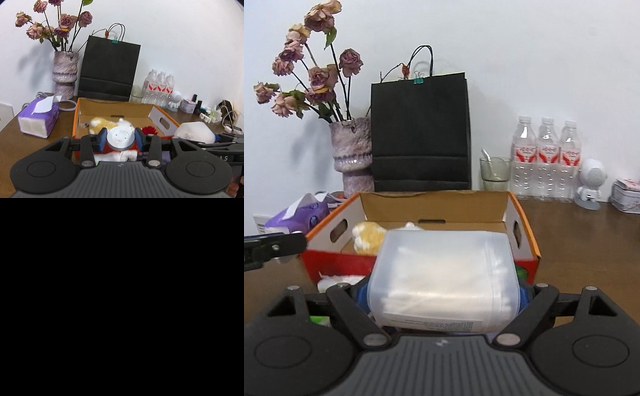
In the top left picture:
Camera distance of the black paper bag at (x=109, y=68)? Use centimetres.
50.1 cm
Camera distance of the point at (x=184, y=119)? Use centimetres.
60.0 cm
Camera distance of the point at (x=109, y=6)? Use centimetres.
46.0 cm
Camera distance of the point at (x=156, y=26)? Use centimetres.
54.3 cm
